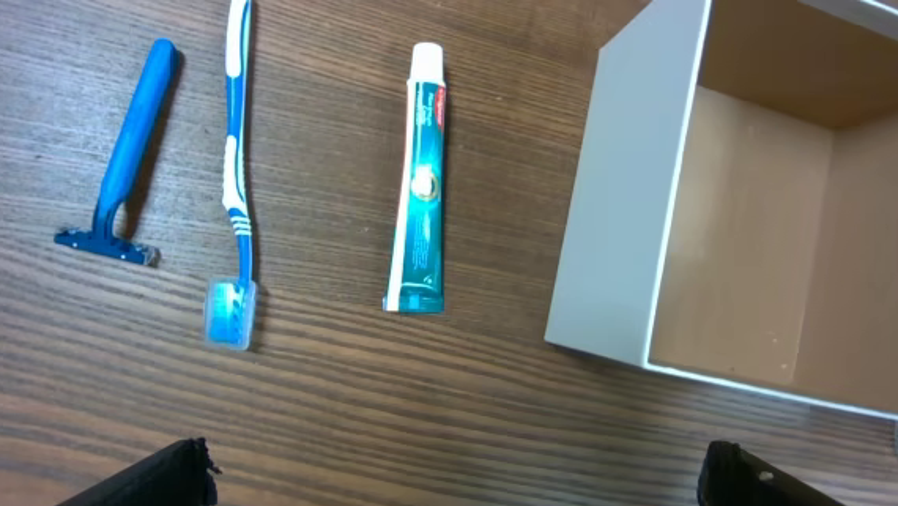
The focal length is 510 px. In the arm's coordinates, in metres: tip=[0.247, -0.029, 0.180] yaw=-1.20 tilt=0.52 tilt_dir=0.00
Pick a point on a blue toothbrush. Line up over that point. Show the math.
Blue toothbrush: pixel (230, 301)
Where the gripper would land: (384, 353)
Error right in the image ≈ -0.078 m
Error up in the image ≈ 0.027 m
Image right, in the arm's axes = (cos(yaw), sin(yaw)) = (cos(-1.20), sin(-1.20)) = (0.362, -0.932)
Image up, in the arm's axes = (-sin(yaw), cos(yaw)) = (0.932, 0.362)
Move = error right · image right + error up · image up = -0.078 · (0.362, -0.932) + 0.027 · (0.932, 0.362) = (-0.003, 0.082) m
New position = tip + move = (0.247, -0.029) + (-0.003, 0.082) = (0.244, 0.053) m
Distance to move = √((-0.003)² + 0.082²) = 0.082 m
Lined up before the move (within 0.02 m)? 0.082 ≥ 0.02, so no
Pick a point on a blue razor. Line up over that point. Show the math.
Blue razor: pixel (95, 241)
Where the gripper would land: (384, 353)
Error right in the image ≈ -0.143 m
Error up in the image ≈ 0.055 m
Image right, in the arm's axes = (cos(yaw), sin(yaw)) = (cos(-1.20), sin(-1.20)) = (0.362, -0.932)
Image up, in the arm's axes = (-sin(yaw), cos(yaw)) = (0.932, 0.362)
Move = error right · image right + error up · image up = -0.143 · (0.362, -0.932) + 0.055 · (0.932, 0.362) = (-0.001, 0.153) m
New position = tip + move = (0.247, -0.029) + (-0.001, 0.153) = (0.246, 0.124) m
Distance to move = √((-0.001)² + 0.153²) = 0.153 m
Lined up before the move (within 0.02 m)? 0.153 ≥ 0.02, so no
